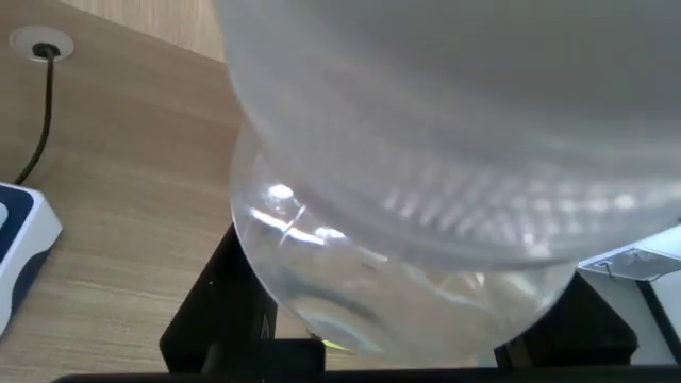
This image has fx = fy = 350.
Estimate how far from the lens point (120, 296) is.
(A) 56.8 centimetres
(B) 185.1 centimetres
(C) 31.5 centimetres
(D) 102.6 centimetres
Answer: C
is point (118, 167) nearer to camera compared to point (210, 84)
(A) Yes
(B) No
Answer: A
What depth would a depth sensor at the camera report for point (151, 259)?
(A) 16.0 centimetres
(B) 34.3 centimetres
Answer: B
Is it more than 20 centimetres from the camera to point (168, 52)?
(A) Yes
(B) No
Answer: A
